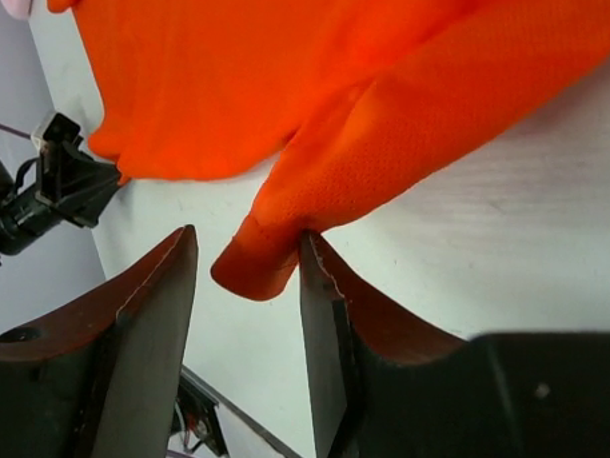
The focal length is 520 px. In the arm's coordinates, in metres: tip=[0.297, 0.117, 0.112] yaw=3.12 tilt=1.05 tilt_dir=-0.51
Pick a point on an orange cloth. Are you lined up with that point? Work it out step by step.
Orange cloth: at (263, 259)
Spot straight below the gripper: (260, 234)
Offset right in the image ≈ 0.002 m
Offset up in the image ≈ -0.008 m
Image right, in the arm's axes = (cos(yaw), sin(yaw)) = (cos(3.12), sin(3.12)) = (-1.000, 0.022)
Image up, in the arm's axes = (-sin(yaw), cos(yaw)) = (-0.022, -1.000)
Move = offset right * image right + offset up * image up = 0.002 * (-1.000, 0.022) + (-0.008) * (-0.022, -1.000) = (-0.002, 0.008) m
Goal = tip + move = (0.297, 0.117) + (-0.002, 0.008) = (0.295, 0.125) m
Length of the move = sqrt((-0.002)^2 + 0.008^2) = 0.008 m
Lined up (within 0.02 m)? 0.008 < 0.02, so yes
